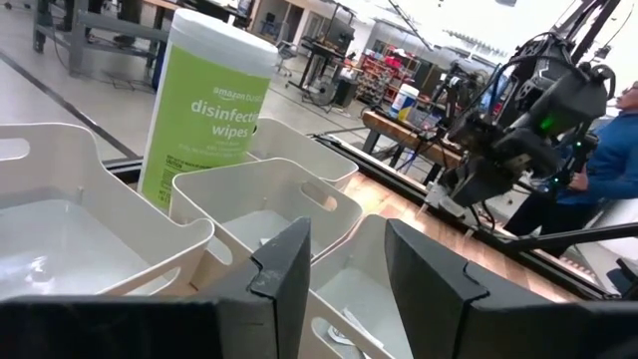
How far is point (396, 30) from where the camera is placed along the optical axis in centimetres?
483.1

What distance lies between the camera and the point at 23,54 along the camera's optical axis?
282.8cm

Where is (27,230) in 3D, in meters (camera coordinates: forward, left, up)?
(0.274, 0.252, -0.042)

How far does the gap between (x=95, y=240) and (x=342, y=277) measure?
258mm

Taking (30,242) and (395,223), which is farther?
(30,242)

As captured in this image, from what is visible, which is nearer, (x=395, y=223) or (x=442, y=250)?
(x=442, y=250)

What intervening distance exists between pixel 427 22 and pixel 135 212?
539.2cm

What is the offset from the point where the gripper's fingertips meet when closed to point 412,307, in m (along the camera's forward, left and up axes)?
(-0.025, -0.014, -0.014)

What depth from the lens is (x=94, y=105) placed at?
2.499 metres

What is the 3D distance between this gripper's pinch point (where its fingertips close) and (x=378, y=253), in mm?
302

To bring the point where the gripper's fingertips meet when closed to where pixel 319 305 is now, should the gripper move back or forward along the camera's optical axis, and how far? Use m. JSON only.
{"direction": "forward", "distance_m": 0.110}

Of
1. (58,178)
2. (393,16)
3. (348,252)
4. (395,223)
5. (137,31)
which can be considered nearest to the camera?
(395,223)

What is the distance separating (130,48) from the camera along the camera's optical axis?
333.1 centimetres

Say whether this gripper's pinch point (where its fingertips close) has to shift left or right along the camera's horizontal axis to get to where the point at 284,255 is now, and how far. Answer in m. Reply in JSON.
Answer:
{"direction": "left", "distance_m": 0.019}

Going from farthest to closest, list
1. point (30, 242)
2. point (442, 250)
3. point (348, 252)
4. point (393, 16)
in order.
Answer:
point (393, 16) → point (348, 252) → point (30, 242) → point (442, 250)

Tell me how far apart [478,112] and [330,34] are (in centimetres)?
491.8

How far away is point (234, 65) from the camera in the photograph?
0.296 m

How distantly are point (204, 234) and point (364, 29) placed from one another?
17.211 feet

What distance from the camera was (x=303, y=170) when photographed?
43.3 cm

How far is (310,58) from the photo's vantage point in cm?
498.1

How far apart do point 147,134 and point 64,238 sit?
2423mm

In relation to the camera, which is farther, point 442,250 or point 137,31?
point 137,31

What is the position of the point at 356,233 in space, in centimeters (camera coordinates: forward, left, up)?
(38.5, -4.2, -6.1)

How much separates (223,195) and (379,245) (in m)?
0.194

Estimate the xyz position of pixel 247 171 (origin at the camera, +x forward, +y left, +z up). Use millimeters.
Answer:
(385, 87, 13)

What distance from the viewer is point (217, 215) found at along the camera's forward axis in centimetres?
37.6

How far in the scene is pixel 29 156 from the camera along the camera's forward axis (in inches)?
10.98
